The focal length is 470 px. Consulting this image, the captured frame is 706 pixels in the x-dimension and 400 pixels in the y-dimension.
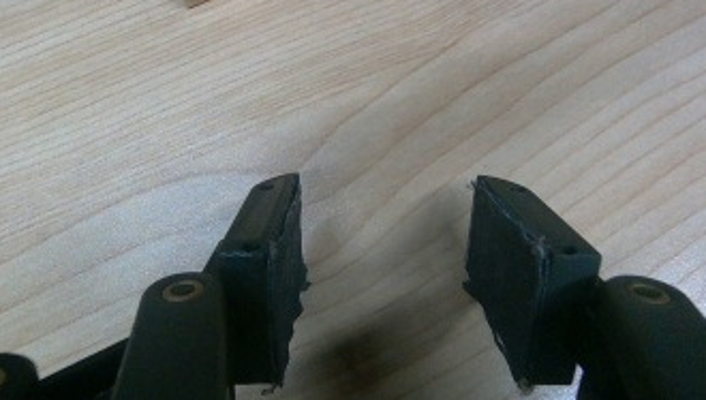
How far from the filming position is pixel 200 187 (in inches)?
4.79

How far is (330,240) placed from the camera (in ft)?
0.377

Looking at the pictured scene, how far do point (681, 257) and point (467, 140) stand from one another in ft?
0.184

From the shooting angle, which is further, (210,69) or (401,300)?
(210,69)

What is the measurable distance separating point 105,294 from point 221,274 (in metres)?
0.060

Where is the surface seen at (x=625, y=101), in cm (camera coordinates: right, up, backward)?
(7.1, 2.6, -12.2)

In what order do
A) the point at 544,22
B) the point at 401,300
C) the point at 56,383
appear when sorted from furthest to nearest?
the point at 544,22 → the point at 401,300 → the point at 56,383

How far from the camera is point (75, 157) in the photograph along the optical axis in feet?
0.416

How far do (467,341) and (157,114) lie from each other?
0.101 meters

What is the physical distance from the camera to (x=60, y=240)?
119 mm

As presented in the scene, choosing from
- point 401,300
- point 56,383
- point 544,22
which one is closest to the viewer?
point 56,383

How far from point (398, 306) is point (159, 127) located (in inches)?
3.20

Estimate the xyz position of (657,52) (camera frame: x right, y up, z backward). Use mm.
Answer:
(82, 40, -126)

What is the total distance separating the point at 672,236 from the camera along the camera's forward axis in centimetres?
11.0

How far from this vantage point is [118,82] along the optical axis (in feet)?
0.438

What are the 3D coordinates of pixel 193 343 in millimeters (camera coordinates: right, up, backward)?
(-21, -19, -60)

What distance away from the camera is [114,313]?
11.2 centimetres

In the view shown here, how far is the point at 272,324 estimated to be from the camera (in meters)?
0.074

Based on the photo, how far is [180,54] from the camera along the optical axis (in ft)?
0.444

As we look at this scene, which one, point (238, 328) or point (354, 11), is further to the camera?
point (354, 11)

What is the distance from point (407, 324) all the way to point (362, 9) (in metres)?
0.090

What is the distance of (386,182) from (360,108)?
0.023 m

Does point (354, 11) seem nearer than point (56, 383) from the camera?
No
